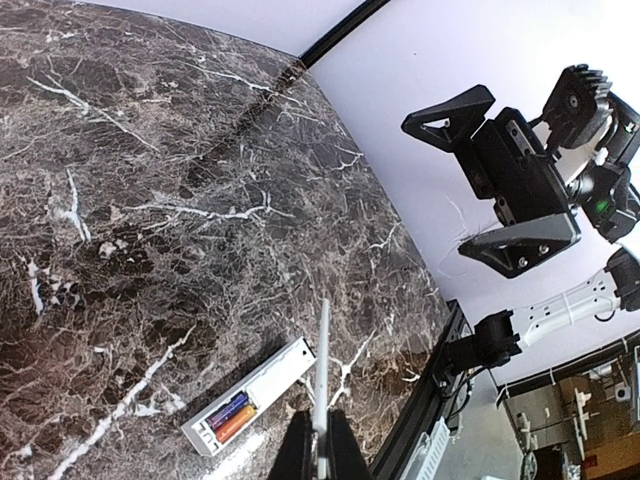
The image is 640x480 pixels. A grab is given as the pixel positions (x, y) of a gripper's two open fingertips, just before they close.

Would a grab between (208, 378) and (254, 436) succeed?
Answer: Yes

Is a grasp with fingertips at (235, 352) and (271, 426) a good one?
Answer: Yes

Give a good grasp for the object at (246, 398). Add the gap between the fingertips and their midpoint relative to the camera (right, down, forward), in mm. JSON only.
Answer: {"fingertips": [[237, 366], [268, 413]], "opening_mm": 52, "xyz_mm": [-52, 132, 281]}

